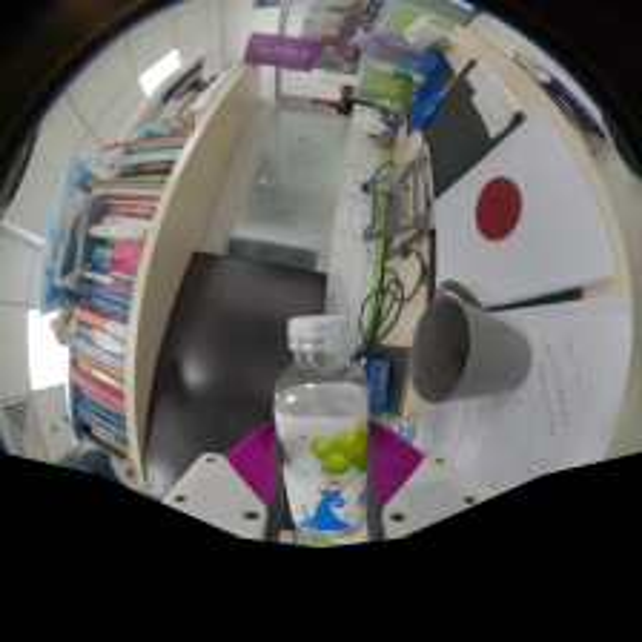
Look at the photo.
[INFO] the point at (204,242) distance to camera: 57.2 cm
[INFO] measured distance the point at (374,147) to the white table located at (302,187): 27.8 cm
[INFO] the point at (374,147) z-depth: 63.9 cm
[INFO] shallower of the point at (394,379) and the white table located at (302,187): the point at (394,379)
[INFO] the point at (517,322) distance to camera: 19.8 cm
[INFO] closer to viewer the point at (164,204) vs the point at (497,405): the point at (497,405)
